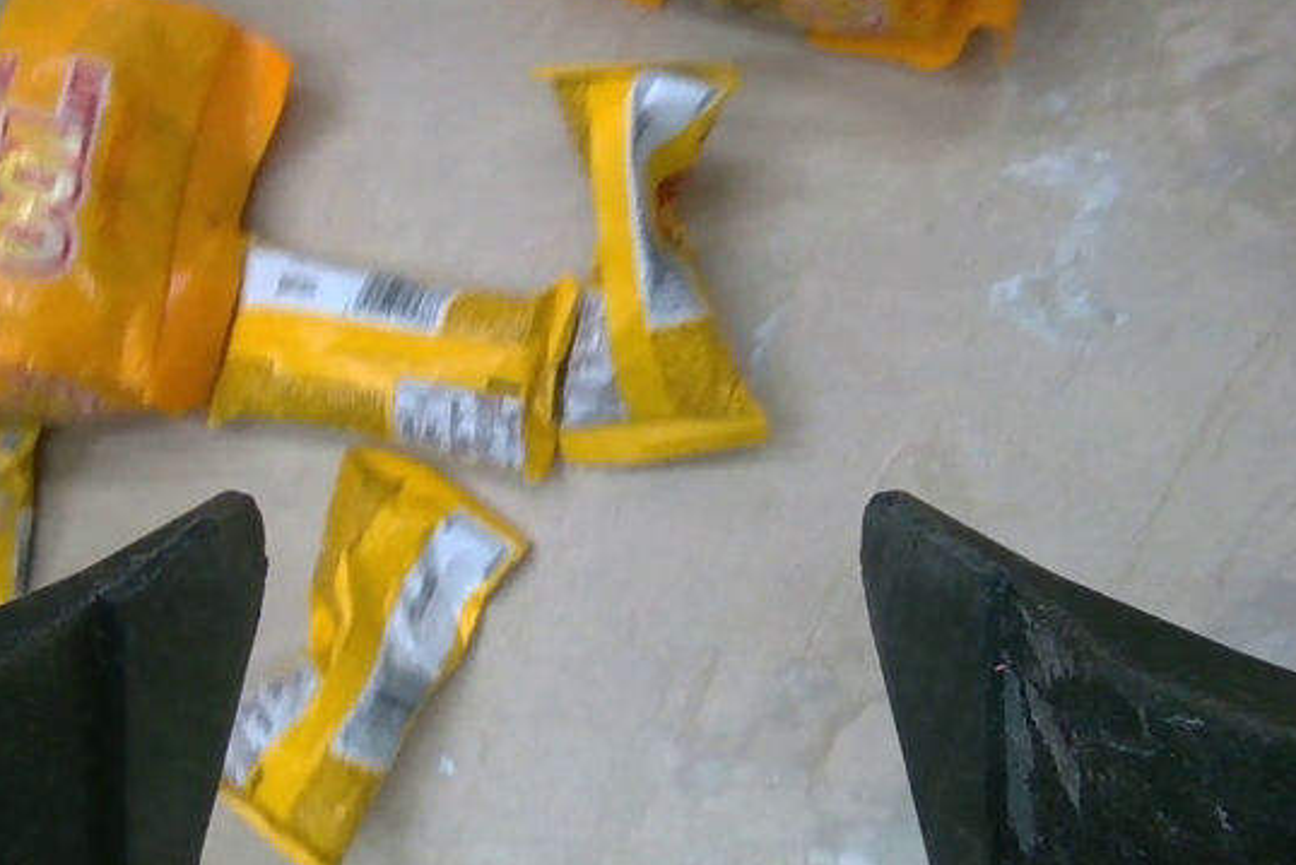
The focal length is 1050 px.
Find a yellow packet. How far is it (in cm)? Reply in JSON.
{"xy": [422, 548], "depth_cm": 31.6}
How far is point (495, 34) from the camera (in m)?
0.352
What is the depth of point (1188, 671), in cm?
8.3
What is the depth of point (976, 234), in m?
0.305
